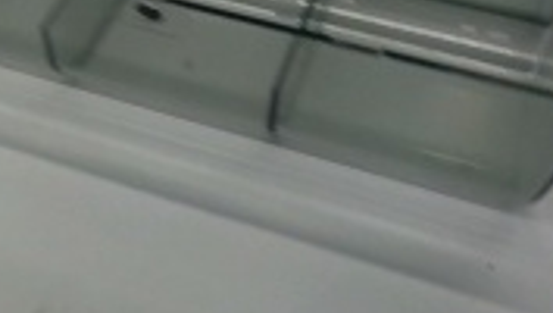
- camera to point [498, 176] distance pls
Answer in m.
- Approx. 0.161 meters.
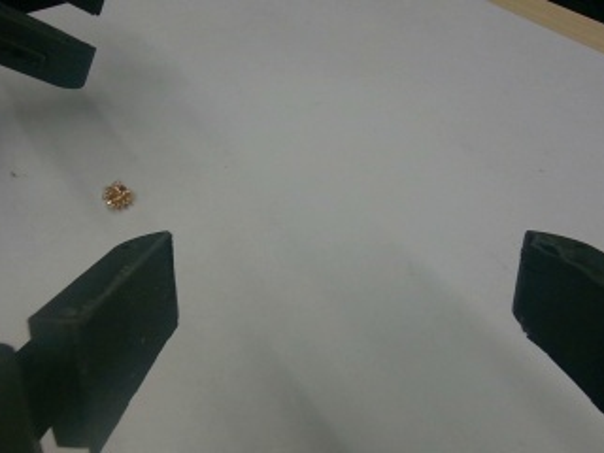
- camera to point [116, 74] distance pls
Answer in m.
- Approx. 0.308 meters.
